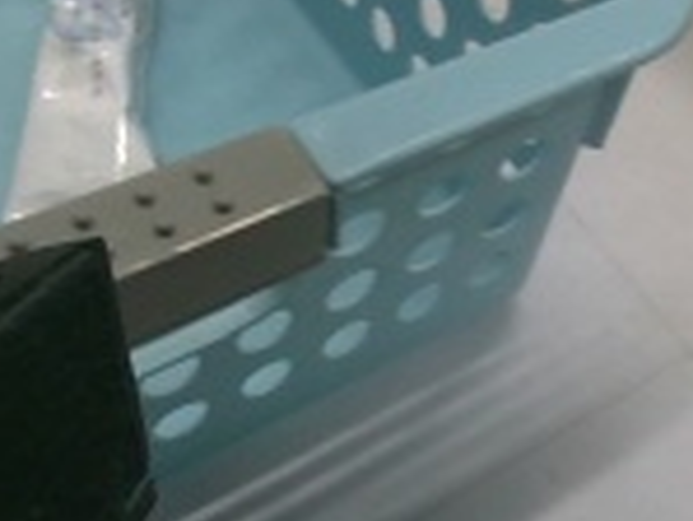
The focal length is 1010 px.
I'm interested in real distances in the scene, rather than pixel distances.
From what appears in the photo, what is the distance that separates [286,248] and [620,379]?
104 mm

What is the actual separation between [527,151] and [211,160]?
62 mm

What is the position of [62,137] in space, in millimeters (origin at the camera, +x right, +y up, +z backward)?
(-49, 21, -200)

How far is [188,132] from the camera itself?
0.225m

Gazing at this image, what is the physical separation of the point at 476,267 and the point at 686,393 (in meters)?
0.052

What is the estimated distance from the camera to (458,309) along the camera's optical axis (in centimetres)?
19.3

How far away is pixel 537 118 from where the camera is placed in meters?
0.148

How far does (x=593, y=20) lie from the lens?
0.132m

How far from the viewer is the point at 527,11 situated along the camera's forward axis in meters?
0.170

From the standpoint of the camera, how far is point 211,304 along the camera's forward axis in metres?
0.117

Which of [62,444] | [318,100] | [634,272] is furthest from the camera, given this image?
[318,100]

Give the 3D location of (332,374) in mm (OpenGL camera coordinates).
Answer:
(-2, -20, -185)

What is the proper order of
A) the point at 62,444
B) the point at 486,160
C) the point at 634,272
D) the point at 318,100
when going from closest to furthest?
the point at 62,444 → the point at 486,160 → the point at 634,272 → the point at 318,100

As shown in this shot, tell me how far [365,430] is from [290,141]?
0.085 m

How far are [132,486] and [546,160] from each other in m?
0.096

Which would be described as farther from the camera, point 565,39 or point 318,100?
point 318,100

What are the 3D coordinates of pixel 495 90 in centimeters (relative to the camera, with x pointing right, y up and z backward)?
(1.8, 2.0, -12.3)

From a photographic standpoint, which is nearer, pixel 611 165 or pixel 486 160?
pixel 486 160

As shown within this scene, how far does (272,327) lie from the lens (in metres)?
0.158

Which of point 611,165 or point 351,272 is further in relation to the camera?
point 611,165

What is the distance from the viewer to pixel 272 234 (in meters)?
0.113

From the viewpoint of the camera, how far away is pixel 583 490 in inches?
7.17

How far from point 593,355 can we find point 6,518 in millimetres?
145
